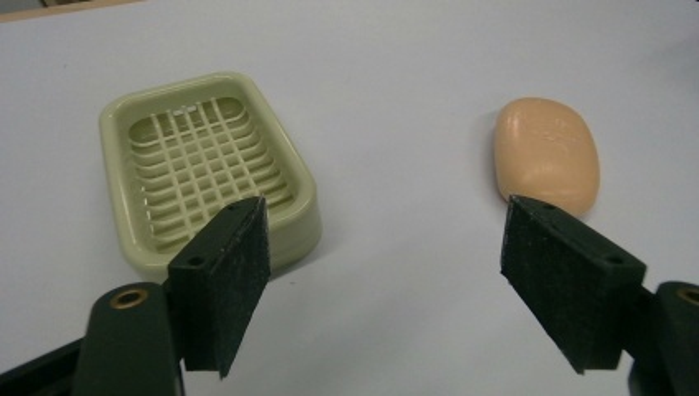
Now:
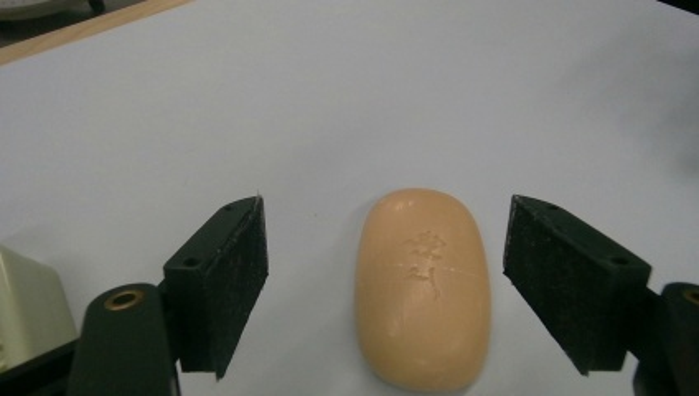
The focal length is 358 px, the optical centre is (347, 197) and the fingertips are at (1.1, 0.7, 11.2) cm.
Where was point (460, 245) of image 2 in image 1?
[576, 133]
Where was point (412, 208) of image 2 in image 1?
[536, 108]
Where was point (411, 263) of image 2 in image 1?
[540, 138]
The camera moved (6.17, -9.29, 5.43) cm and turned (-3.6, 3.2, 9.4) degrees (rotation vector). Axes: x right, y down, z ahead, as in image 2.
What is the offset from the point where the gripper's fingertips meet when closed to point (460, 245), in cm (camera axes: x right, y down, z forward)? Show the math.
Same point in image 1: (576, 133)
Lens distortion: small
With the camera's turn undone = (576, 133) rotated by (3.6, -3.2, -9.4) degrees = (537, 77)
Shift in y = 77 - 245 = -168 px
Pixels from centre = 77 - 197 = -120 px
Depth = (focal length · move down - pixels from centre · move ahead) / shift = (358 · (-9.29) - (-120) · 5.43) / (-168) = (-3325.82 - (-651.6)) / (-168) = -2674.22 / (-168) = 15.9 cm
Right of the camera = (x - centre x) · depth / focal length = (460 - 347) · 15.9 / 358 = 5.0 cm
Down from the camera = (y - centre y) · depth / focal length = (245 - 197) · 15.9 / 358 = 2.1 cm
Offset = (right, down, depth) - fingertips = (5.0, 2.1, 15.9) - (1.1, 0.7, 11.2) = (3.9, 1.4, 4.7) cm
Between the fingers? no
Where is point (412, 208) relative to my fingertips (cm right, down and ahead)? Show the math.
Same point in image 1: (536, 108)
Lens distortion: small
With the camera's turn undone = (536, 108) rotated by (3.6, -3.2, -9.4) degrees = (496, 58)
Shift in y = 58 - 208 = -150 px
Pixels from centre = 58 - 197 = -139 px
Depth = (focal length · move down - pixels from centre · move ahead) / shift = (358 · (-9.29) - (-139) · 5.43) / (-150) = (-3325.82 - (-754.77)) / (-150) = -2571.05 / (-150) = 17.1 cm
Right of the camera = (x - centre x) · depth / focal length = (412 - 347) · 17.1 / 358 = 3.1 cm
Down from the camera = (y - centre y) · depth / focal length = (208 - 197) · 17.1 / 358 = 0.5 cm
Offset = (right, down, depth) - fingertips = (3.1, 0.5, 17.1) - (1.1, 0.7, 11.2) = (2.0, -0.2, 5.9) cm
Between the fingers? no
